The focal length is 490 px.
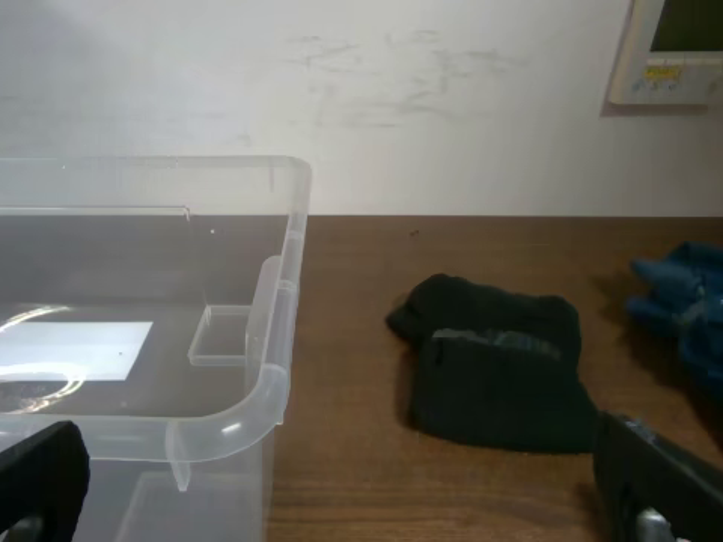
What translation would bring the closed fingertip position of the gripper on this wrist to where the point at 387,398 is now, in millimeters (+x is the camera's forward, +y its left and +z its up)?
(253, -26, -55)

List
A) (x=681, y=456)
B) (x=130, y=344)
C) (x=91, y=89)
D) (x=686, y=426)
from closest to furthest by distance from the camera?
1. (x=681, y=456)
2. (x=686, y=426)
3. (x=130, y=344)
4. (x=91, y=89)

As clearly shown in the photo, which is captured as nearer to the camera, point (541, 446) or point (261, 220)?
point (541, 446)

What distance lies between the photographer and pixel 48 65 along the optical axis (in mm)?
516

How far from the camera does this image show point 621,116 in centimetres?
60.7

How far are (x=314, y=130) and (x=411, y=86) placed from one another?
0.123 meters

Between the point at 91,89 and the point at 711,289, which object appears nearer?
the point at 711,289

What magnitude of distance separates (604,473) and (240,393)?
285 millimetres

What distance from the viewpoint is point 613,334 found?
1.417 ft

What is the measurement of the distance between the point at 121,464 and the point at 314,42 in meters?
0.501

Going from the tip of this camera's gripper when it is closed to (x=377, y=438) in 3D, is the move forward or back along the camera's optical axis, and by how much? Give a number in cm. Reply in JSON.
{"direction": "forward", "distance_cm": 21.9}

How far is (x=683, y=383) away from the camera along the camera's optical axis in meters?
0.382

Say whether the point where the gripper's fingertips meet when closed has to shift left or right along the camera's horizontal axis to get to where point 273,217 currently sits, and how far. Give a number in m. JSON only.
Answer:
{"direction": "left", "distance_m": 0.062}

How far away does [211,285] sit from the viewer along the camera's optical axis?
412 millimetres

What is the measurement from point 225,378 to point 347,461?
4.39 inches

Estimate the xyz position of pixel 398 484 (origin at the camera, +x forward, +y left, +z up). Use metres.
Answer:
(0.286, -0.021, -0.123)

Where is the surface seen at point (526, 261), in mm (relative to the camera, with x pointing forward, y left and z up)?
(542, -175, 11)

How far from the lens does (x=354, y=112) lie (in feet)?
1.890

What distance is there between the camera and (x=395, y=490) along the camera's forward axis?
0.283 meters

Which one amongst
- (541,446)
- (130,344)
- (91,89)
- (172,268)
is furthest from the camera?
(91,89)

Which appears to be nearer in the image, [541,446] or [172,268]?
[541,446]

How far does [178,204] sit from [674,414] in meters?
0.388

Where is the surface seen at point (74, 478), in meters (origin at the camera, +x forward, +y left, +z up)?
(0.080, 0.049, -0.036)

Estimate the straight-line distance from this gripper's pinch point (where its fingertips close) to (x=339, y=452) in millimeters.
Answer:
222

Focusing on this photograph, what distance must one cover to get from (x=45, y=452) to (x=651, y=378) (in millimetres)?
411

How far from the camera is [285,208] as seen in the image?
0.379 m

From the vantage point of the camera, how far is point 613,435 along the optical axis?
8.6 cm
